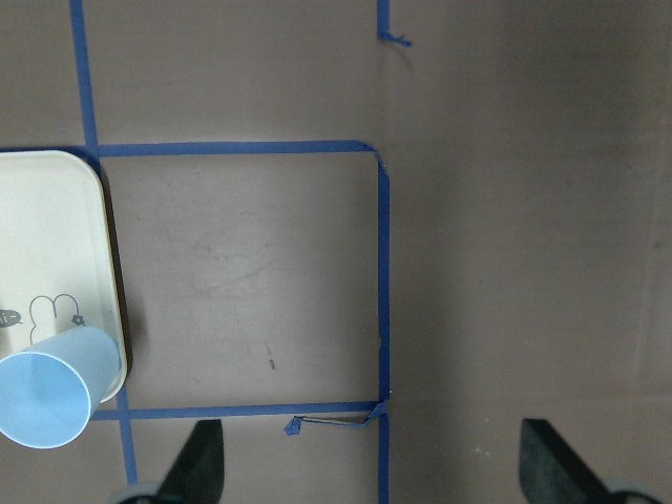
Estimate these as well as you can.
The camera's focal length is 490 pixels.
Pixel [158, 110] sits 39.5 centimetres from the camera.
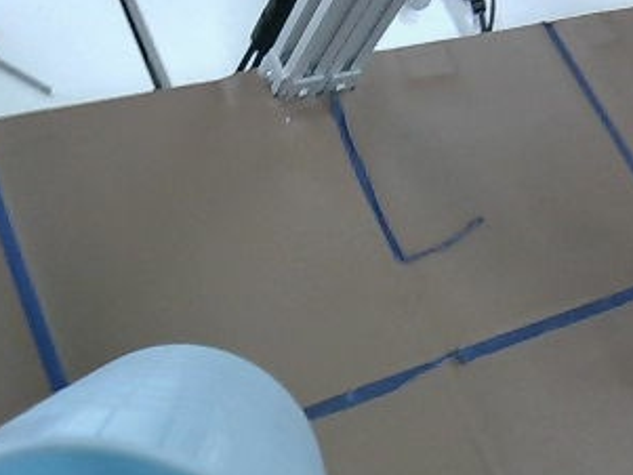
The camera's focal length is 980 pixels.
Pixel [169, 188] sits 62.5 centimetres from the camera.
